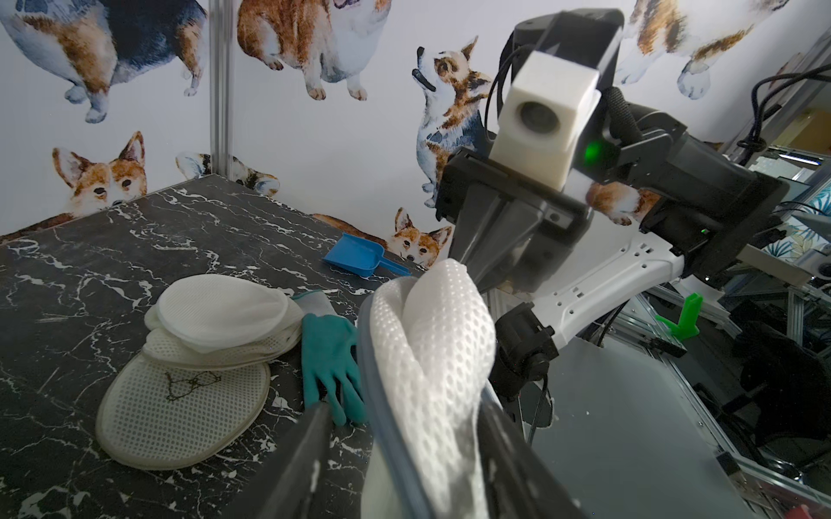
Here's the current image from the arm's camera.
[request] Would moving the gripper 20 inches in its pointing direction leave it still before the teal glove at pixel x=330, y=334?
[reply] no
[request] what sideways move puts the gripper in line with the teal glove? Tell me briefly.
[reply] Maybe 4.8 inches to the left.
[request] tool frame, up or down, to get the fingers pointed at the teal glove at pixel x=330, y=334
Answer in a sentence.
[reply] You'd move down.
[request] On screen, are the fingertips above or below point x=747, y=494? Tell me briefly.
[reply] The fingertips appear above point x=747, y=494 in the camera image.
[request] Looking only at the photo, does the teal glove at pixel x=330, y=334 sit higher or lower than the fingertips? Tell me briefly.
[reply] In the photo, the teal glove at pixel x=330, y=334 appears higher than the fingertips.
